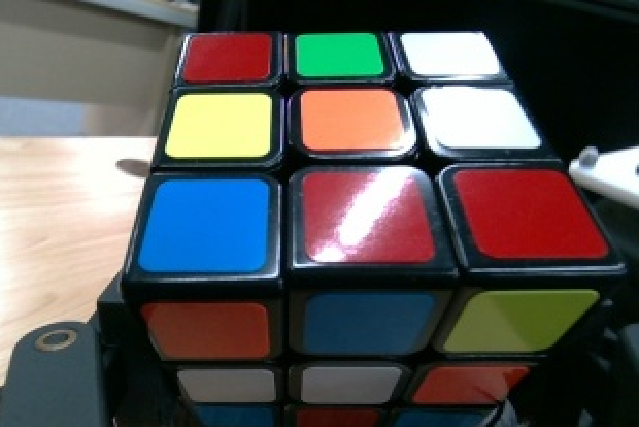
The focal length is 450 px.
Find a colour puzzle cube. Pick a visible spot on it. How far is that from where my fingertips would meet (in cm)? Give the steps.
Where the fingertips would meet: pixel (322, 272), depth ≈ 11.2 cm
Colour puzzle cube: pixel (372, 263), depth ≈ 5.9 cm
Forward = object depth − fingertip depth = 5.9 − 11.2 = -5.3 cm
Right of the fingertips ≈ 0.1 cm
Down from the fingertips ≈ -0.4 cm
Distance = √(forward² + right² + down²) = √((-5.3)² + 0.1² + (-0.4)²) = 5.3 cm
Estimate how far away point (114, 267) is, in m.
0.313
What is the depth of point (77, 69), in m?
1.581
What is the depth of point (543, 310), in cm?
6.2
